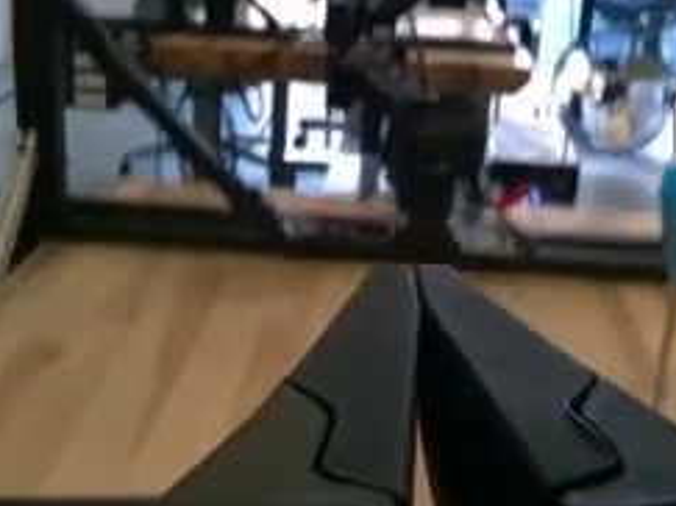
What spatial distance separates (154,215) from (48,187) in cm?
10.7

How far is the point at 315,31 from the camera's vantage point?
6.202ft

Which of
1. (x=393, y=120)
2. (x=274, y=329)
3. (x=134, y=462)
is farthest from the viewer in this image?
(x=393, y=120)

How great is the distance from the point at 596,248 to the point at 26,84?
556mm

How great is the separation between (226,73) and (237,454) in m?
1.786

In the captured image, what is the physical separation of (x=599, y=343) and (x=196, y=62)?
4.153 feet

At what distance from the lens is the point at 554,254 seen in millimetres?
861

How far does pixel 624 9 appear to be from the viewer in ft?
13.095

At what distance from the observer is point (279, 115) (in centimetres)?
218.8

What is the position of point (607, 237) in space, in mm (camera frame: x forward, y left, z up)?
(909, -271, 17)

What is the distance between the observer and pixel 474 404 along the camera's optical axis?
3.12 inches

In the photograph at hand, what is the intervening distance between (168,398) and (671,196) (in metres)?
0.357

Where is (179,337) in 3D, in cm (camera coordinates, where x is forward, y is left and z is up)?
(71.6, 12.3, -6.4)

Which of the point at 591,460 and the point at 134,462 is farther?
the point at 134,462

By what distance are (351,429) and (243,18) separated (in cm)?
200.5

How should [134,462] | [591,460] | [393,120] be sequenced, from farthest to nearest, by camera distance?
[393,120]
[134,462]
[591,460]

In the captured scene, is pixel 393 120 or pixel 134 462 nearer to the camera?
pixel 134 462

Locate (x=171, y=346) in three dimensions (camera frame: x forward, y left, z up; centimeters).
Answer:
(70.2, 12.7, -6.9)

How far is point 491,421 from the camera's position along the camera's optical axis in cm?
7.5

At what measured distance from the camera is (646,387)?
67.9 centimetres

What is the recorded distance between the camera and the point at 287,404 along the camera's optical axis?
7.2 centimetres

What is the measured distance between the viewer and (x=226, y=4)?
1990 millimetres
